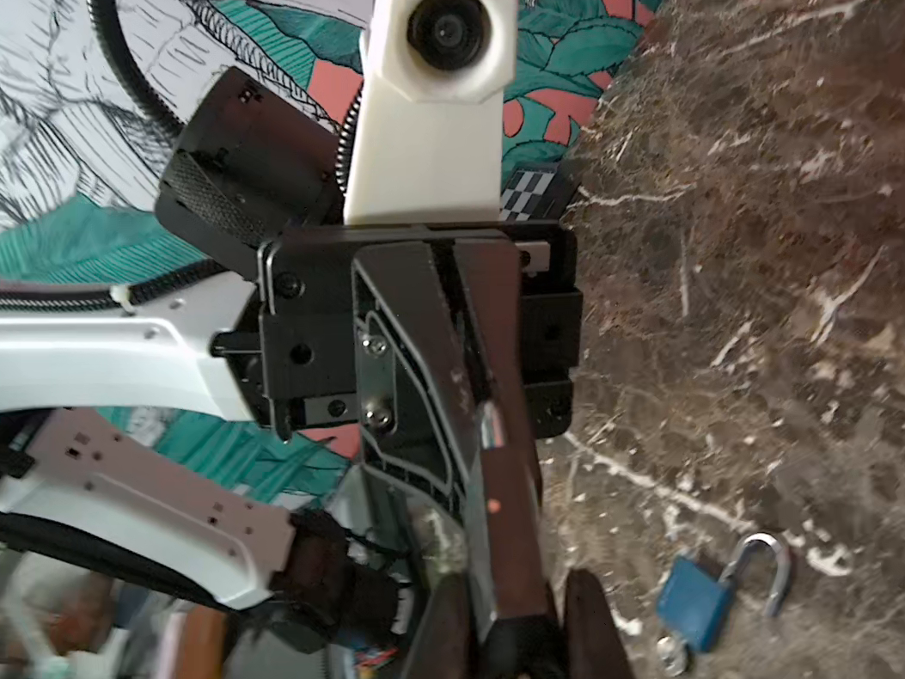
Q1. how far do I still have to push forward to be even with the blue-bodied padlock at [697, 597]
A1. roughly 150 mm

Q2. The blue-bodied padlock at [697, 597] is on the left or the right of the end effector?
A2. right

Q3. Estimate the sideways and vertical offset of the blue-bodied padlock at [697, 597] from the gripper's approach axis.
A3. right 108 mm; down 212 mm

